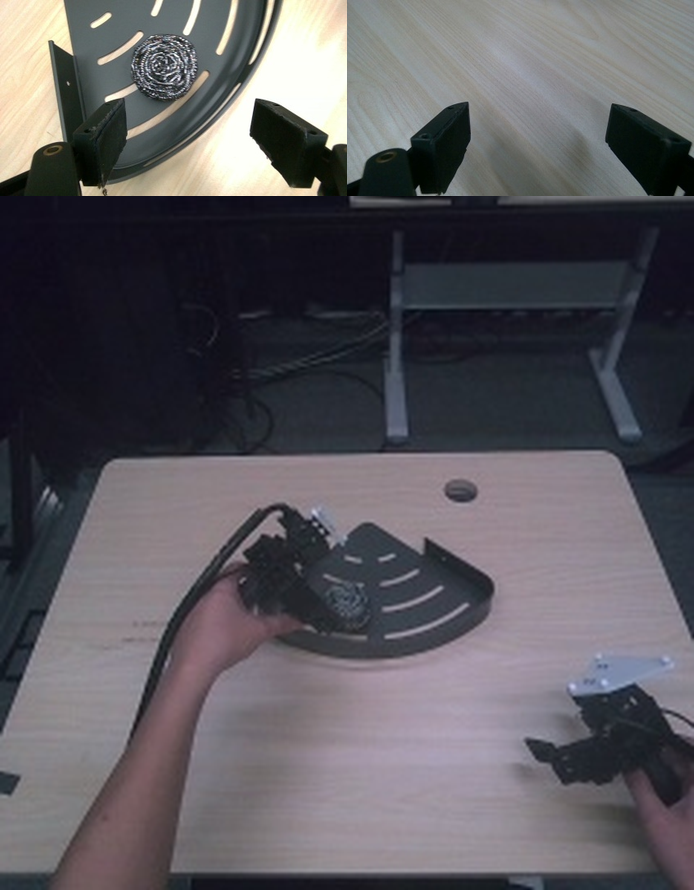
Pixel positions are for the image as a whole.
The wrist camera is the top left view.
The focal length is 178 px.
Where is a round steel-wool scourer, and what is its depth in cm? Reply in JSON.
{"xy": [164, 66], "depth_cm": 14.2}
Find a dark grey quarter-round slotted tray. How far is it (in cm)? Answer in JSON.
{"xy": [228, 24], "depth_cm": 19.1}
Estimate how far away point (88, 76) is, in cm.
18.3
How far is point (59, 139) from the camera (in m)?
0.177
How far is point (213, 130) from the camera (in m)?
0.178
